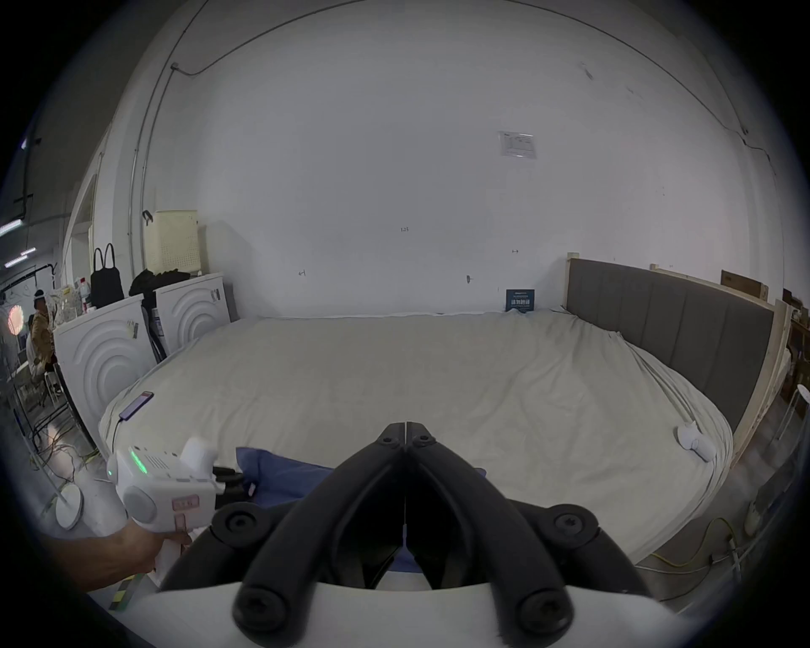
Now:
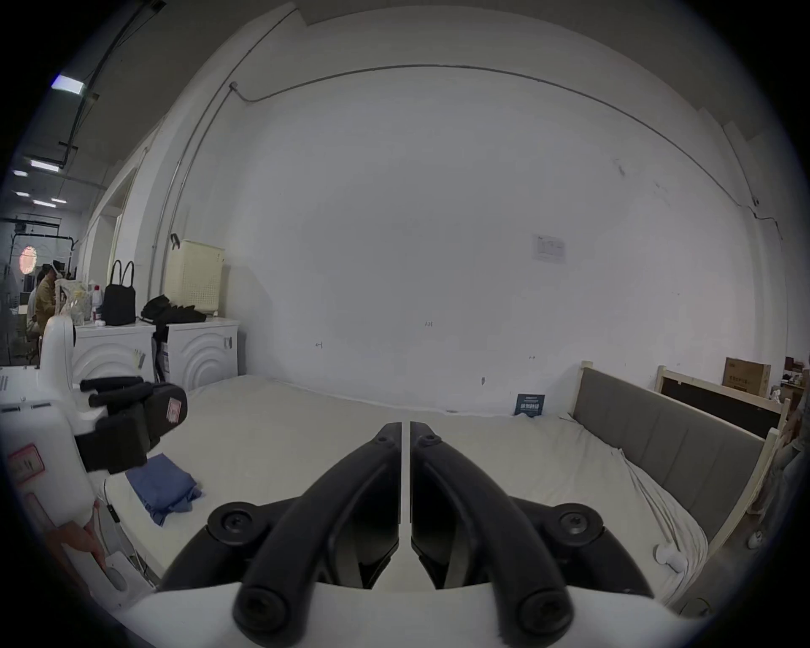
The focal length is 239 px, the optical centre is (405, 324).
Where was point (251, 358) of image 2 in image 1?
[240, 304]
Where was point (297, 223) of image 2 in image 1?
[261, 165]
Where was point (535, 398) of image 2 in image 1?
[525, 294]
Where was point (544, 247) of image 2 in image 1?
[511, 144]
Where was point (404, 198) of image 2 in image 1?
[362, 118]
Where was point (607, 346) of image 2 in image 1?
[593, 239]
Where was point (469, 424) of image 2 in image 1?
[458, 321]
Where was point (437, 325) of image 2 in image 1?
[413, 229]
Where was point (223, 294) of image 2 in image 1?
[204, 252]
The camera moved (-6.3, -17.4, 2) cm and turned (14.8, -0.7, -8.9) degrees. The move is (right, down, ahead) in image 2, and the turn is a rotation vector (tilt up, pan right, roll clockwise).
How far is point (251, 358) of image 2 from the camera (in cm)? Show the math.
In image 1: (240, 304)
Lens distortion: too large to triangulate
Estimated depth ≈ 149.1 cm
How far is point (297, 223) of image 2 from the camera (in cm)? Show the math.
In image 1: (261, 165)
Lens distortion: too large to triangulate
Estimated depth ≈ 141.0 cm
